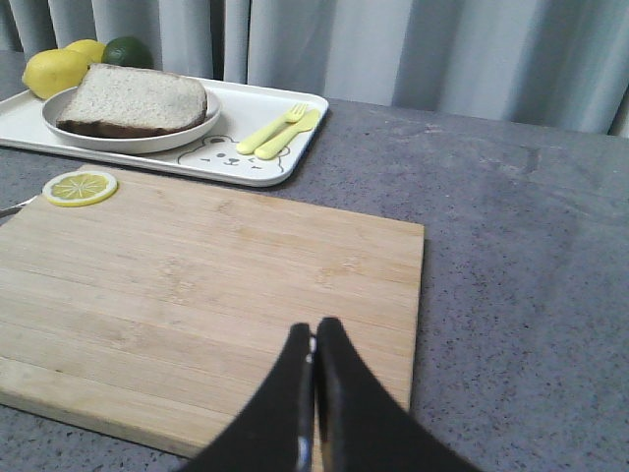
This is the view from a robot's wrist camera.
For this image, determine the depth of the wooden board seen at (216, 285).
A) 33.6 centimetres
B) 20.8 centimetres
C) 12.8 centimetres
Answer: A) 33.6 centimetres
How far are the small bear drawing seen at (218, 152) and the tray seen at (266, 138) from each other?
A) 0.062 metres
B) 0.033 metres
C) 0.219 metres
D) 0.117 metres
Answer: A) 0.062 metres
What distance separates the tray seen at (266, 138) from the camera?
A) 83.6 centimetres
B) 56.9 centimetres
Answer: B) 56.9 centimetres
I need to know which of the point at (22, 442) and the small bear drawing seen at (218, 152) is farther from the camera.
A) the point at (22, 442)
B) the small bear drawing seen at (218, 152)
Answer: B) the small bear drawing seen at (218, 152)
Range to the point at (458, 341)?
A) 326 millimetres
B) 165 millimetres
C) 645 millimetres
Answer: A) 326 millimetres
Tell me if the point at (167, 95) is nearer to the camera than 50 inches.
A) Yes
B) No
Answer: A) Yes
